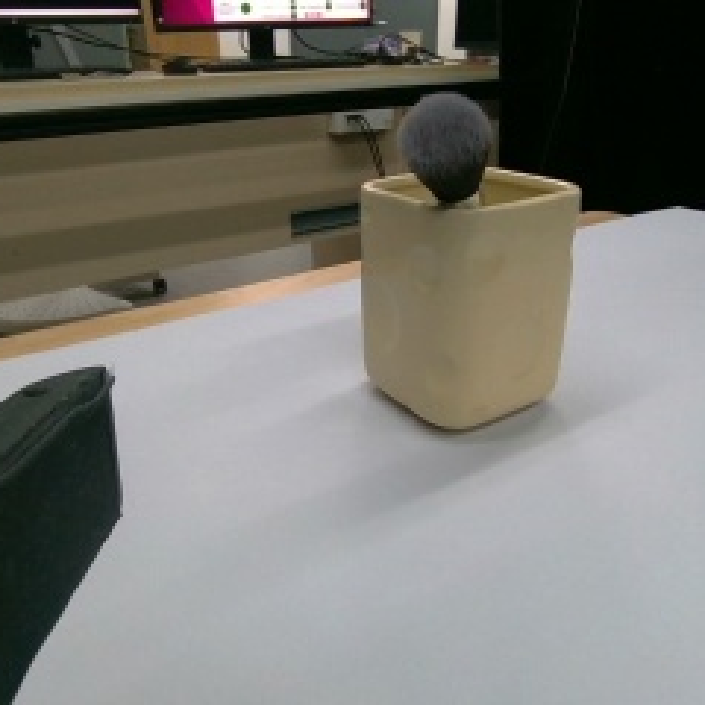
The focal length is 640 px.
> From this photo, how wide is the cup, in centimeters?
9.5
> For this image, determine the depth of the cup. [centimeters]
27.2
